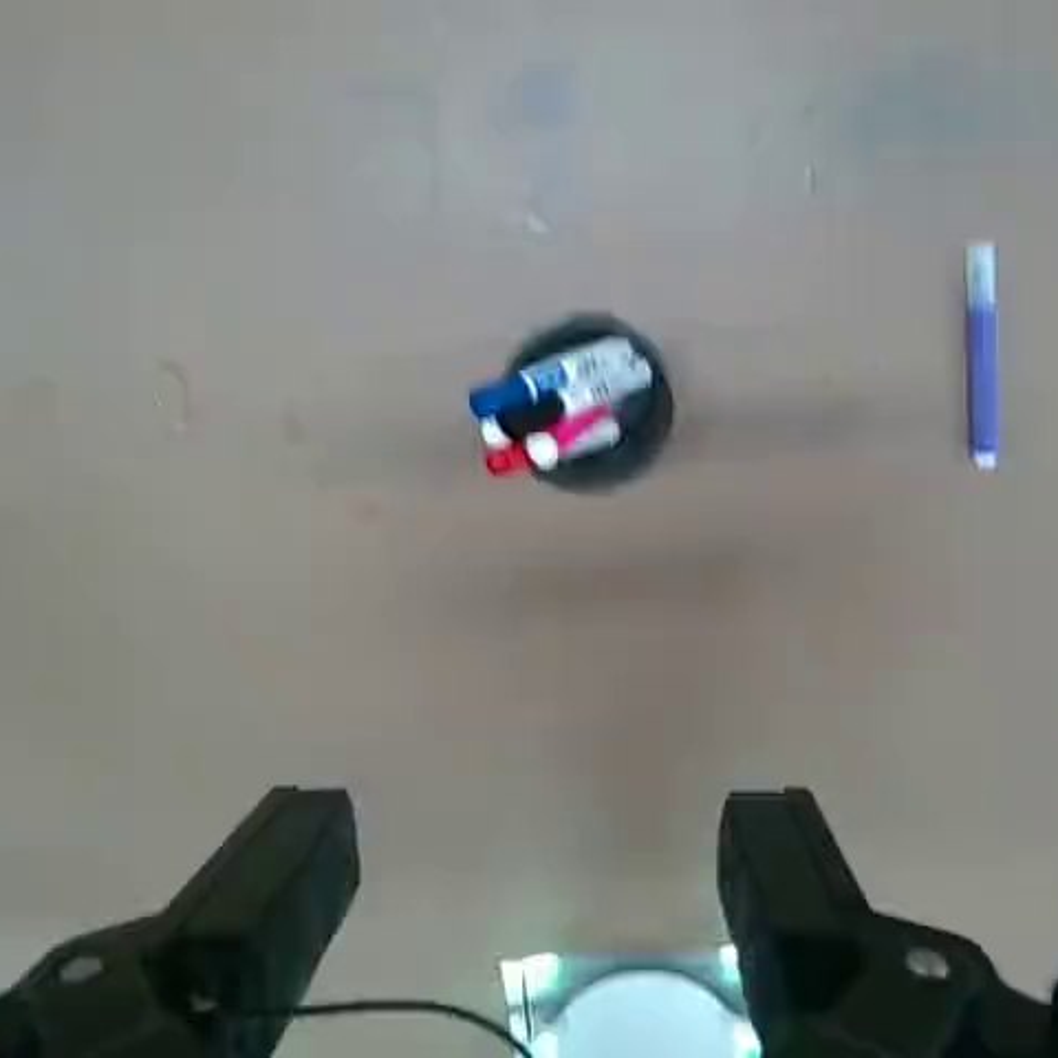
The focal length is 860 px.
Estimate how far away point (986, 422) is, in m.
0.532
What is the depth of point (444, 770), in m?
0.622
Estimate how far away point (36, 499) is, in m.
0.561
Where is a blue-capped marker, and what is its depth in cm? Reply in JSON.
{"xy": [981, 320], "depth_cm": 51.4}
